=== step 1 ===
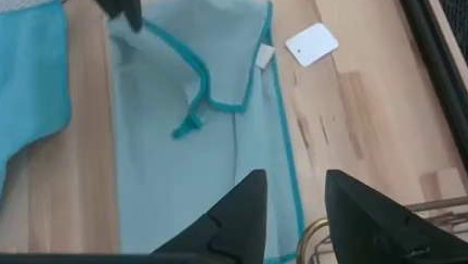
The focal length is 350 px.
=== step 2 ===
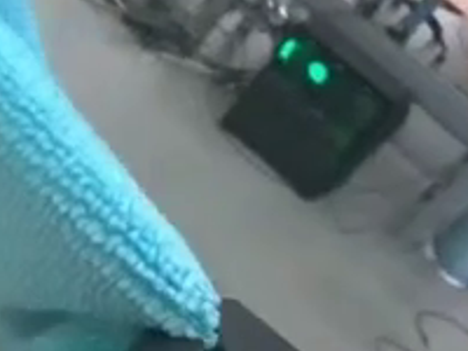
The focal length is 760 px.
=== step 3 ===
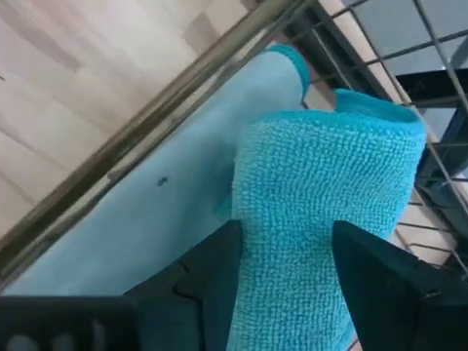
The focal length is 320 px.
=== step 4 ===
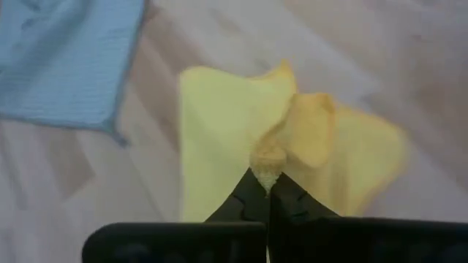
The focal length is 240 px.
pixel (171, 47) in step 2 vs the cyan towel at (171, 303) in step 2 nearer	the cyan towel at (171, 303) in step 2
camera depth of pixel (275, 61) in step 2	278.3 centimeters
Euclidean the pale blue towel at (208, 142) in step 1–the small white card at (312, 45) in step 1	15.0 centimeters
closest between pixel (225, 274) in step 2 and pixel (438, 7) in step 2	pixel (225, 274) in step 2
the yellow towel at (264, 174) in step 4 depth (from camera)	9.2 centimeters
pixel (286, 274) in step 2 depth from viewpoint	243.1 centimeters
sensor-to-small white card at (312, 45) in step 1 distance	36.3 centimeters
